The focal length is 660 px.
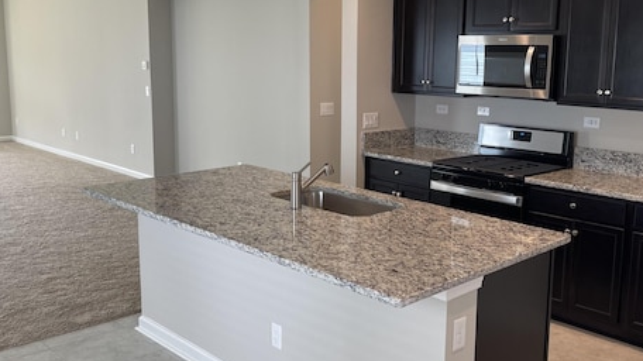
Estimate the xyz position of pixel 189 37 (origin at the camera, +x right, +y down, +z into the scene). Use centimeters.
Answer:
(-153, -167, 776)

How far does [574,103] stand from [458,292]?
2.29 m

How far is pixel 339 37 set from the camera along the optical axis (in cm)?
580

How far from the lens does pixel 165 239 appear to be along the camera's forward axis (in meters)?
3.65

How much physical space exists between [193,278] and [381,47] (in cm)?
238

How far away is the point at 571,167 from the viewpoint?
436 centimetres

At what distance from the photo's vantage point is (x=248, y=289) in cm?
314

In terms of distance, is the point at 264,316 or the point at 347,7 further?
the point at 347,7

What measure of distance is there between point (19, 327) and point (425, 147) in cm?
310

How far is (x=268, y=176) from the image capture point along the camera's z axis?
396 cm

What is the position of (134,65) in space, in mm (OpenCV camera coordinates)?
(-2285, -1415, 8255)

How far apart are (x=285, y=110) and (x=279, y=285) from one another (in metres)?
3.65

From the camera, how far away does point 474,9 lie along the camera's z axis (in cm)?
450

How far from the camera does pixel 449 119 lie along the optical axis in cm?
516

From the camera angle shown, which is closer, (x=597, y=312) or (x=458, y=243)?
(x=458, y=243)

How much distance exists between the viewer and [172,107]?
8.18 meters

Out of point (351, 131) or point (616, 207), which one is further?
point (351, 131)

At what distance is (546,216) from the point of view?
155 inches

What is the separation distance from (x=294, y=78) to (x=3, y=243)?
9.44 ft

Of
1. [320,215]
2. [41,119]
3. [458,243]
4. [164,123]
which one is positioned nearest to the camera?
[458,243]

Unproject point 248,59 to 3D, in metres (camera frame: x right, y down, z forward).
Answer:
(-0.74, -1.24, 6.83)

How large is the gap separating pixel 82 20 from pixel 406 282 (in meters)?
8.31

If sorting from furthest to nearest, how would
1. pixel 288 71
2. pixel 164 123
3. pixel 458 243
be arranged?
pixel 164 123, pixel 288 71, pixel 458 243
